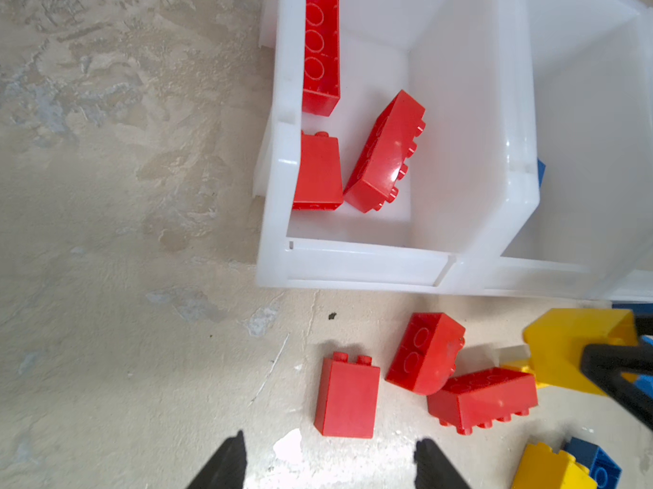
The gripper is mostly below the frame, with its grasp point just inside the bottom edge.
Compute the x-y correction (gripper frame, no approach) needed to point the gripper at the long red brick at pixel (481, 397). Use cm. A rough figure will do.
right by 9 cm, down by 6 cm
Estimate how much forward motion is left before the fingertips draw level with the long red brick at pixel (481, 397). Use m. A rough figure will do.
approx. 0.08 m
